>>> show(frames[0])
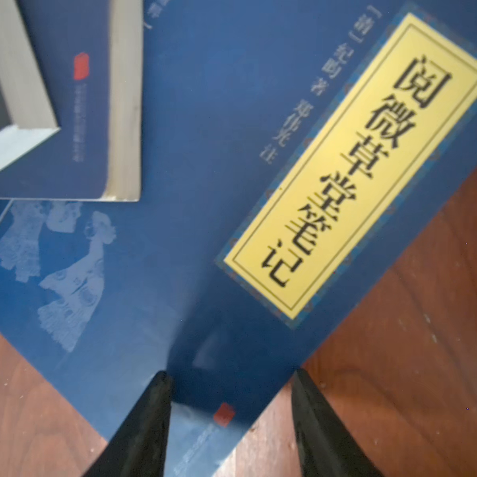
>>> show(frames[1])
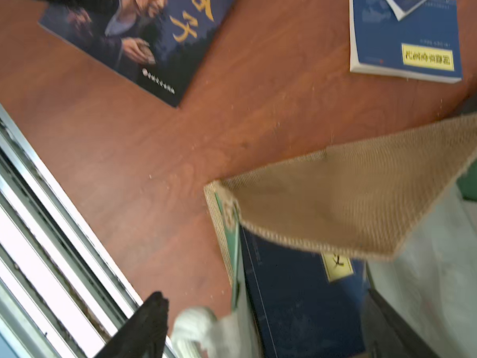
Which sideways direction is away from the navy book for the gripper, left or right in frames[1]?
left
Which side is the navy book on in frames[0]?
right
